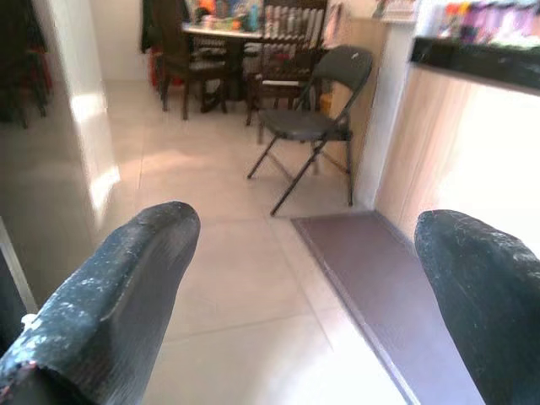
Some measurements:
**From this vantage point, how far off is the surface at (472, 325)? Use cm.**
7.8 cm

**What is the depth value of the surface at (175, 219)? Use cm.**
8.5 cm

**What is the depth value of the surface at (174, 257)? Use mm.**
82 mm

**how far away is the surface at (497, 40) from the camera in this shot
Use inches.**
41.9 in

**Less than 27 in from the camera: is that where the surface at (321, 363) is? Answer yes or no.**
No

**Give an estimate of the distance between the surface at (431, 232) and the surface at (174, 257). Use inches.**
2.7 in

